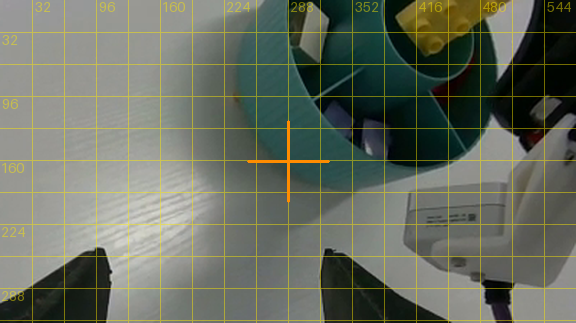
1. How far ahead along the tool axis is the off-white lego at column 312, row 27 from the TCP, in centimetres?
20.5 cm along the approach axis.
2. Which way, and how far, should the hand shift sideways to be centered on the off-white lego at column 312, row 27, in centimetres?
About 5.2 cm right.
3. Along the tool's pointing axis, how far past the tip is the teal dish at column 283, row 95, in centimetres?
About 16.0 cm along the axis.
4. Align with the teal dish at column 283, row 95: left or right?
The answer is right.
